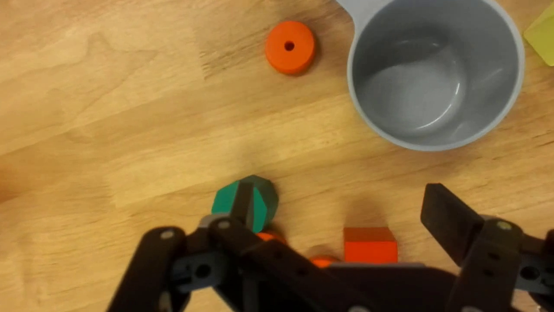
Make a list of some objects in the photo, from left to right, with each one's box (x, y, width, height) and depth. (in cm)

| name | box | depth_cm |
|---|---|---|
| green octagonal block | [211, 175, 67, 58] | 21.5 |
| gray plastic cup | [337, 0, 188, 151] | 21.7 |
| red cube block | [344, 228, 54, 36] | 19.9 |

